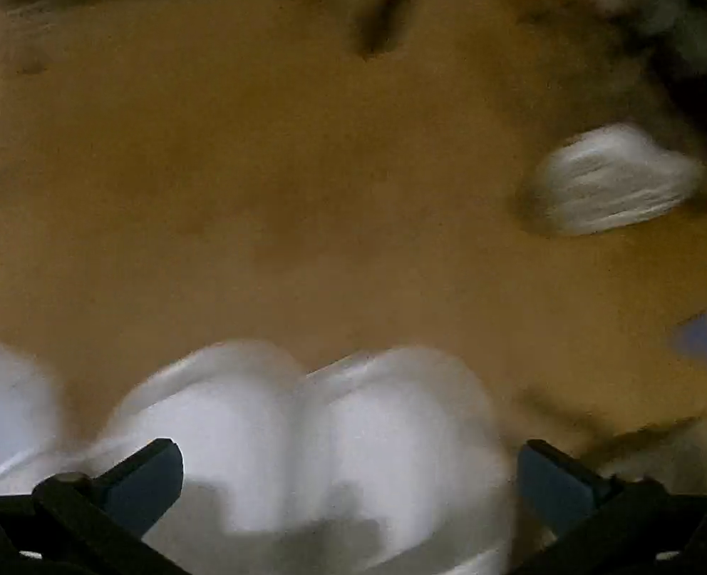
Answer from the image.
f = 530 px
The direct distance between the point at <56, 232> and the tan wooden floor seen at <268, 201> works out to 18 centimeters.
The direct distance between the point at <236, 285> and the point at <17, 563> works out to 34 centimeters.
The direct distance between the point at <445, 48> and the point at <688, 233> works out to 43 centimeters.
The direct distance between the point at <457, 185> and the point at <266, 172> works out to 19 centimeters.
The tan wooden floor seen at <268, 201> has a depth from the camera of 44 centimeters.
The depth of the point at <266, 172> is 46 centimeters.
